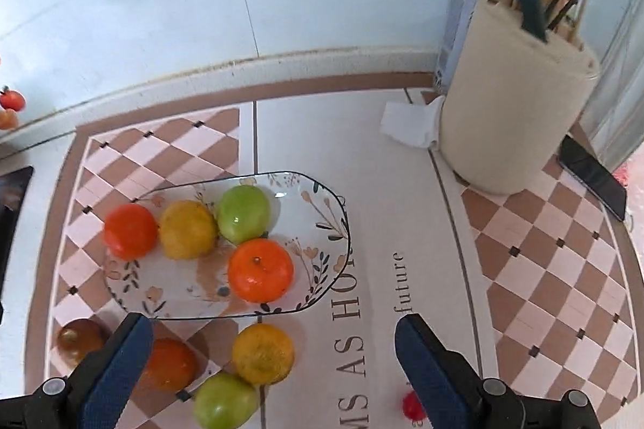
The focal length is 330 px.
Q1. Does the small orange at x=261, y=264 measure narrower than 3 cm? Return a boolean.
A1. false

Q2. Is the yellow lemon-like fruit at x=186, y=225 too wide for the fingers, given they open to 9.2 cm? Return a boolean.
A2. false

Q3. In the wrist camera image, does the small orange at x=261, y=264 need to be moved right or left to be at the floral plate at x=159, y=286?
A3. left

